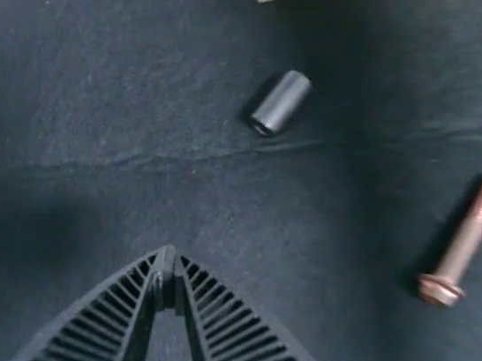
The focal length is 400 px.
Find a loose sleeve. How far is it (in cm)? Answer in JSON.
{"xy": [282, 104], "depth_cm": 21.4}
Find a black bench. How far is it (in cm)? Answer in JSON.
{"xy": [29, 132], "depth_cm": 22.9}
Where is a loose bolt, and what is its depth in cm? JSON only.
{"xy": [456, 257], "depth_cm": 19.9}
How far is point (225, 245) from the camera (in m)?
0.211
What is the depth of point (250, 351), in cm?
8.9
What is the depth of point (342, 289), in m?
0.203
